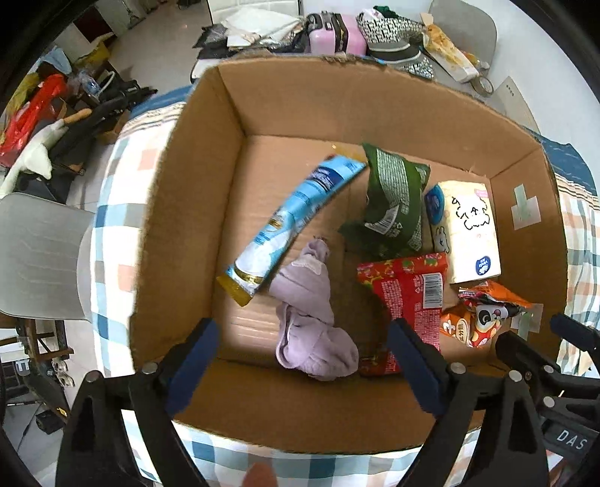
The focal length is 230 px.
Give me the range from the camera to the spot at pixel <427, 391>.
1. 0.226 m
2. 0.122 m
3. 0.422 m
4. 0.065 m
4.
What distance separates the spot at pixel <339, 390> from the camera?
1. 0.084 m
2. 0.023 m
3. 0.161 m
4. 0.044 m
3.
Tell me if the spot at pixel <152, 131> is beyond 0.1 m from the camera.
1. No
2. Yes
2.
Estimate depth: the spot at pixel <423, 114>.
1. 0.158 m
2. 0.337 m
1.
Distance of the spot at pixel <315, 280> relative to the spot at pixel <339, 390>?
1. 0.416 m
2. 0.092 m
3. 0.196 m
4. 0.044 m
2.
